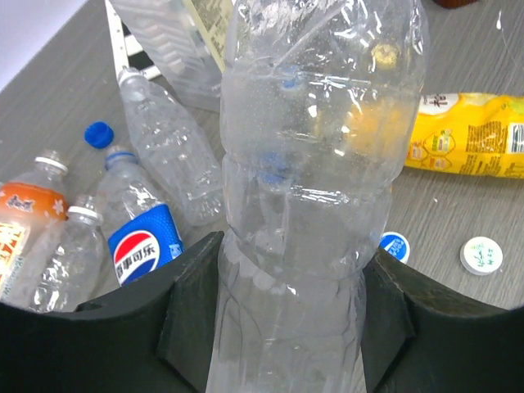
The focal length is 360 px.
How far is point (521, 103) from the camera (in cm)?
27.4
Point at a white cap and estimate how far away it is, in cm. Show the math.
Pixel: (481, 251)
Edges: (460, 256), (502, 256)
Apparent span = 502 - 460 = 42 px
Actual span ~ 3.2 cm
Distance from the camera = focal length * actual span / apparent span = 360 * 3.2 / 42 = 27.4 cm
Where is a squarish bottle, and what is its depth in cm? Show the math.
Pixel: (168, 137)
Edges: (144, 165), (196, 123)
Apparent span = sqrt((196 - 144)**2 + (165 - 123)**2) = 67 px
Actual span ~ 6.5 cm
Distance from the camera = focal length * actual span / apparent span = 360 * 6.5 / 67 = 34.9 cm
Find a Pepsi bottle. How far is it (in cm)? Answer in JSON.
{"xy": [139, 228], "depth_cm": 30.9}
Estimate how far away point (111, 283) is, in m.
0.342
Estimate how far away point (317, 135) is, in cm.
8.5
